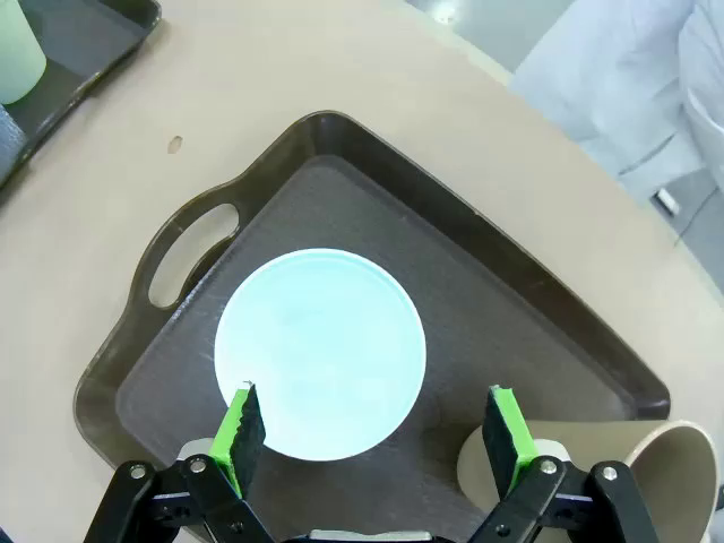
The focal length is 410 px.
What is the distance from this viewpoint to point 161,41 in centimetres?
29.1

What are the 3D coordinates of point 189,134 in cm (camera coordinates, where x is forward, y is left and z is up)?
(27.9, 13.6, 11.2)

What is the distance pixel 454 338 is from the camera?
27.5 cm

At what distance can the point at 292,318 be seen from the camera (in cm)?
21.6

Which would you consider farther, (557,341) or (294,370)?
(557,341)

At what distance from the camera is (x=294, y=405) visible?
0.674 feet

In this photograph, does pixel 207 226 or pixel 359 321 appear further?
pixel 207 226

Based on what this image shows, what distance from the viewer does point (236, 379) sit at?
200 mm

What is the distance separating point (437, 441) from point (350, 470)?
0.06 meters

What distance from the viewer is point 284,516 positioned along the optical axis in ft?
0.76

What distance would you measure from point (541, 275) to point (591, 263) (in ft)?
0.25

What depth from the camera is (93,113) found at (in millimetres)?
268

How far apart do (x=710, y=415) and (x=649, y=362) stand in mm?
132

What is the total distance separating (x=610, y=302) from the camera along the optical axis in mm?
310

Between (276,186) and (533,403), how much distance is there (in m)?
0.24

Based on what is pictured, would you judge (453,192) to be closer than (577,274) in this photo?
Yes

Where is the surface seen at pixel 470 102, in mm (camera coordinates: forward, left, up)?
(326, -88, 155)
